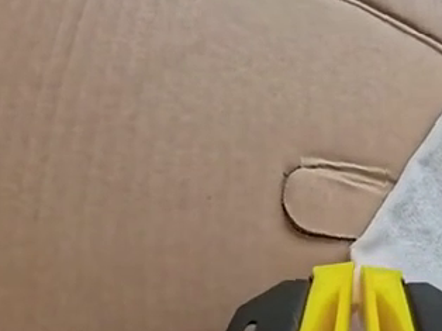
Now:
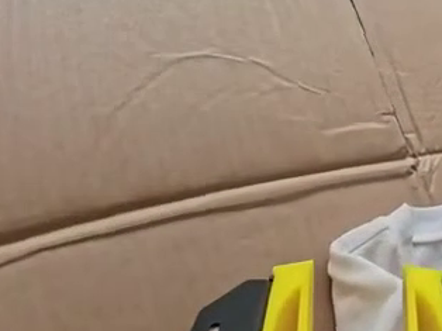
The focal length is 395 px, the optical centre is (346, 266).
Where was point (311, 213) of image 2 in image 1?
out of view
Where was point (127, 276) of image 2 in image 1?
[396, 47]
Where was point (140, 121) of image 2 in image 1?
out of view
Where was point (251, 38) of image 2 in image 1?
out of view
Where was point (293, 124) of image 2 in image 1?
out of view
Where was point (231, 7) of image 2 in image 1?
out of view
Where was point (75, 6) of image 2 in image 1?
out of view
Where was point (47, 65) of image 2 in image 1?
out of view
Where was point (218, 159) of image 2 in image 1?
out of view
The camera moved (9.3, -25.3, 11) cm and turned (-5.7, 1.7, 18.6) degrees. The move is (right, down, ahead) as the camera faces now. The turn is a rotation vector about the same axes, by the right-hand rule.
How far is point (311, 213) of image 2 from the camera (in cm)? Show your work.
Match in image 1: out of view, so can't triangulate
Depth by eye ≈ 30.0 cm
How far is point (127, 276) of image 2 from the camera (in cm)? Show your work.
Match in image 1: (396, 47)
Lens distortion: too large to triangulate
Depth by eye ≈ 21.5 cm
